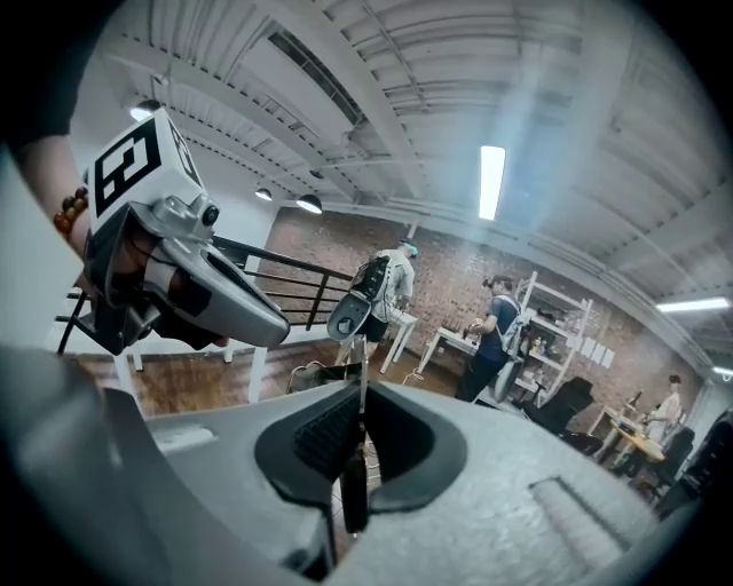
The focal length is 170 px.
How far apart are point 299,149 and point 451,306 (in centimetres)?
377.6

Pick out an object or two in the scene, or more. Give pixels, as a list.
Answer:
- clip (364, 396)

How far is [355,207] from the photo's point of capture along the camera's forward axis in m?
3.932

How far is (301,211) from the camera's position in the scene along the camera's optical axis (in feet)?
16.679

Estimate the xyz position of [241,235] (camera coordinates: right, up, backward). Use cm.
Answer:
(-434.2, 203.8, -493.3)

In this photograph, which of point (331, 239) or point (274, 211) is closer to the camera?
point (331, 239)

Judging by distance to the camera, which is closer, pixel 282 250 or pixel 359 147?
pixel 359 147

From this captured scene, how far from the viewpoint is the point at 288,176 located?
397.1 centimetres

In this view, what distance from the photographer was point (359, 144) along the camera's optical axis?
203.7 centimetres

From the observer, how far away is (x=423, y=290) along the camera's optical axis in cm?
306.4

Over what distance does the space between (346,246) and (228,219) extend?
4.134 metres

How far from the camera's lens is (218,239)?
3.275ft

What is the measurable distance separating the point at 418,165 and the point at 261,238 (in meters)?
5.793

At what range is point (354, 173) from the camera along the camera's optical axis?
3.125 meters

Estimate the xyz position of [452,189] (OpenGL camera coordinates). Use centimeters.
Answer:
(138.6, 174.1, -242.5)

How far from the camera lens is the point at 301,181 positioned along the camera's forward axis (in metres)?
4.249

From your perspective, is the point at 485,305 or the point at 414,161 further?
the point at 485,305

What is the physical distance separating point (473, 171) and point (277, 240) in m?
5.969
